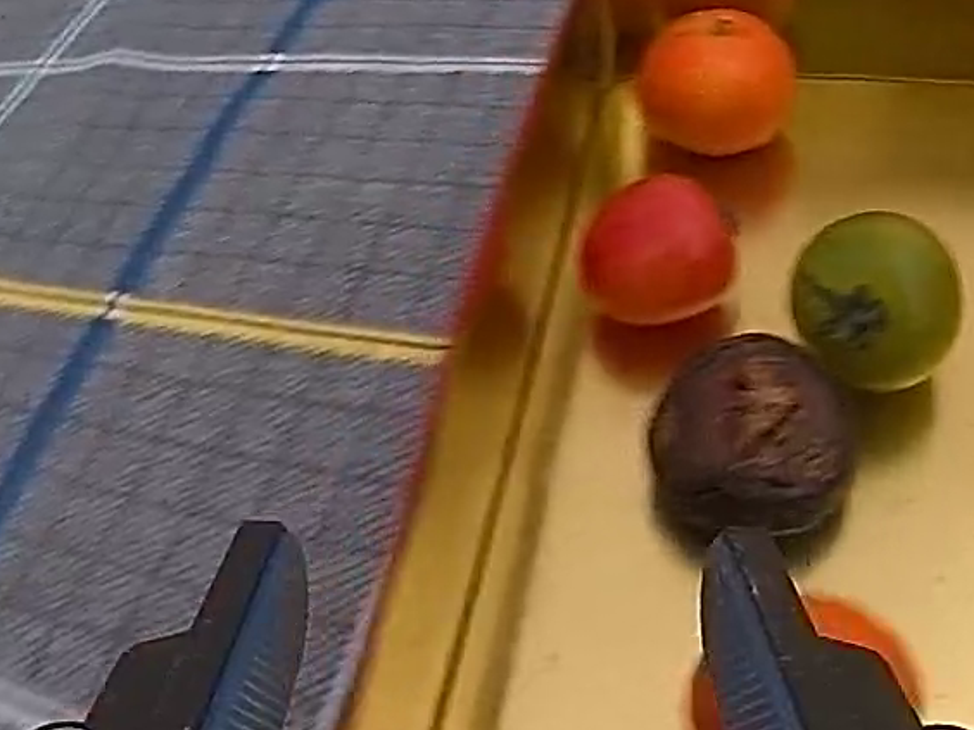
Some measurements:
If you measured straight from the green fruit near (871, 283) to the orange fruit near (717, 81) with a ruler, what would you get?
Answer:
Approx. 77 mm
Please report the distance between the lens and the red fruit near (660, 237).
Answer:
Approx. 219 mm
Which of these two is further from the camera: the orange fruit near (717, 81), the green fruit near (871, 283)?
Answer:
The orange fruit
gripper aperture needed for the red fruit near (660, 237)?
Answer:
Approx. 33 mm
how wide the orange fruit near (717, 81) is?
Answer:
Approx. 41 mm
